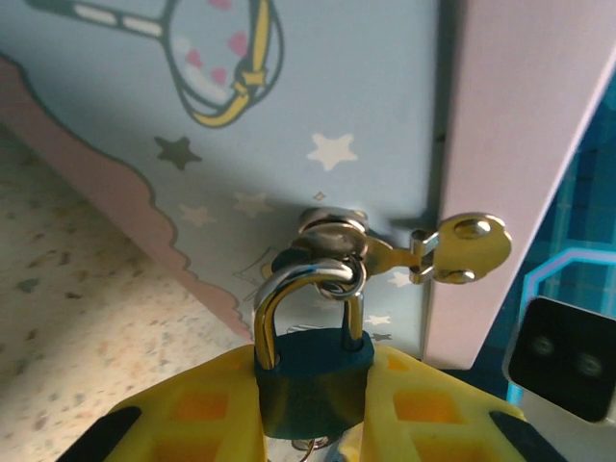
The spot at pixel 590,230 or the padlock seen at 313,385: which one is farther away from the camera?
the spot at pixel 590,230
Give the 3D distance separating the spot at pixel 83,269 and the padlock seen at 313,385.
2.6 inches
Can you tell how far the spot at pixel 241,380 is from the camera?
2.9 inches
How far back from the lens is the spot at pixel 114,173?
2.7 inches
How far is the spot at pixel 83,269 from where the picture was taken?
3.8 inches
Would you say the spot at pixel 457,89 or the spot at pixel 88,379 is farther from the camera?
the spot at pixel 88,379
